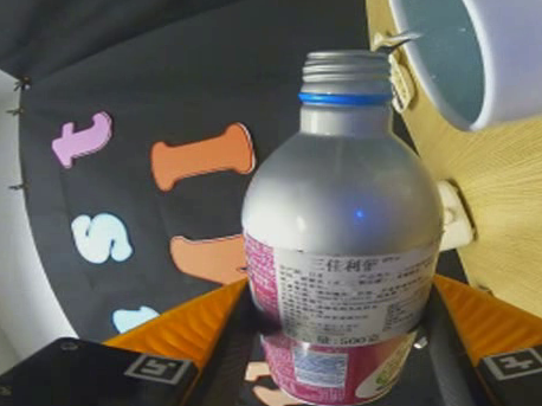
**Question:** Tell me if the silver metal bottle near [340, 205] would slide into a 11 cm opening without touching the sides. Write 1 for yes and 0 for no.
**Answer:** 1

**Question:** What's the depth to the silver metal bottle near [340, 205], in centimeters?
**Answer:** ~9.8 cm

